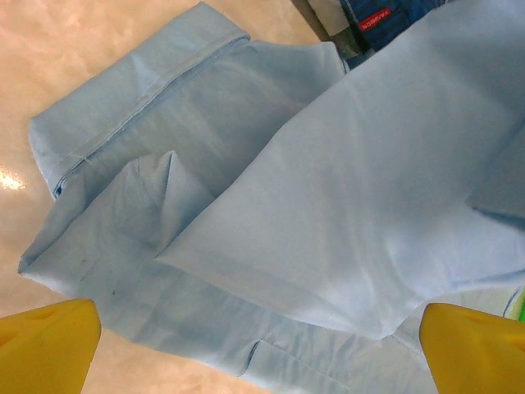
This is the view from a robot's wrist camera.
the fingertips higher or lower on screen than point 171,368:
Higher.
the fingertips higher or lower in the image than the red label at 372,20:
Lower.
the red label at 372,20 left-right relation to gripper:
Right.
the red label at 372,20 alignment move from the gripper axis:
3.6 inches to the right, then 3.5 inches up.
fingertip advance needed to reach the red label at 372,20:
9.0 inches.
